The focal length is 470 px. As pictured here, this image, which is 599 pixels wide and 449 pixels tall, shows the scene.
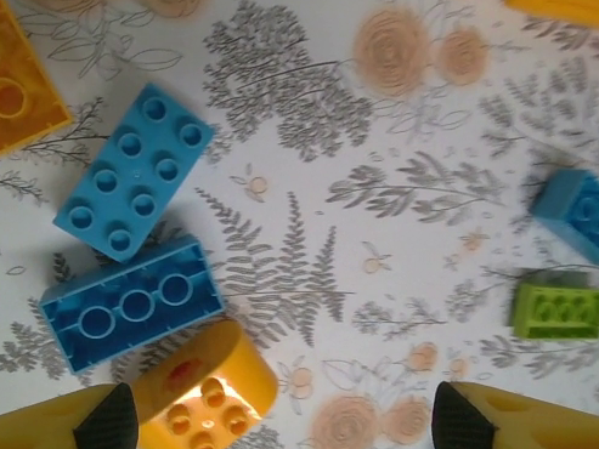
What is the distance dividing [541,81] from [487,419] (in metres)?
0.245

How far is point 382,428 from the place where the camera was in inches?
10.34

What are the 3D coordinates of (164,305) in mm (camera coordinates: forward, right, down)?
(190, -55, 33)

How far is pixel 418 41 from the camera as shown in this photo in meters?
0.235

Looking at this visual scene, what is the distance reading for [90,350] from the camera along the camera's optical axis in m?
0.177

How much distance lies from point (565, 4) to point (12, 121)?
23.9 centimetres

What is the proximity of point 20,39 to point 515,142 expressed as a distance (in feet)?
0.793

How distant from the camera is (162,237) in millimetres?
202

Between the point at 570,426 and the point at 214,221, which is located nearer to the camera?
the point at 570,426

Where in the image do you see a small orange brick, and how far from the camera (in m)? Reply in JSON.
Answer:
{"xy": [204, 402], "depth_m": 0.177}

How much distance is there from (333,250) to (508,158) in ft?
0.377

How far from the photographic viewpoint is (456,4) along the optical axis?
240 mm

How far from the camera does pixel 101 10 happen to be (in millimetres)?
181

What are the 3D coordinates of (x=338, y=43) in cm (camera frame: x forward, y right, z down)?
(21.9, 1.8, -8.3)

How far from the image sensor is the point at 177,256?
0.190 metres

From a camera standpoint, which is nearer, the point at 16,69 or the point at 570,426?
the point at 570,426

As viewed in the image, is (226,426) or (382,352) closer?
(226,426)

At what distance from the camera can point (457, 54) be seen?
24.4 cm
